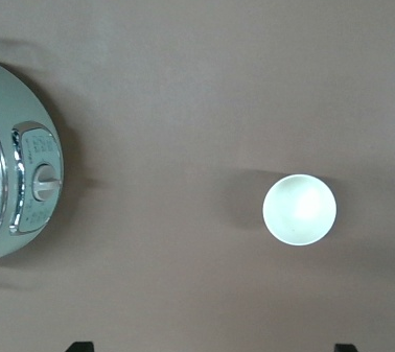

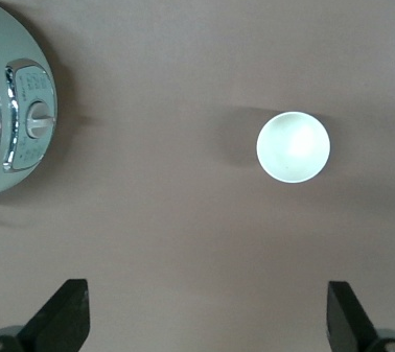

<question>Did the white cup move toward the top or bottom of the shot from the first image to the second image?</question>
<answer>Top</answer>
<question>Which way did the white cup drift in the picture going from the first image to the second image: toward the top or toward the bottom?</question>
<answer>Toward the top</answer>
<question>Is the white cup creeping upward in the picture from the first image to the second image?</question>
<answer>Yes</answer>
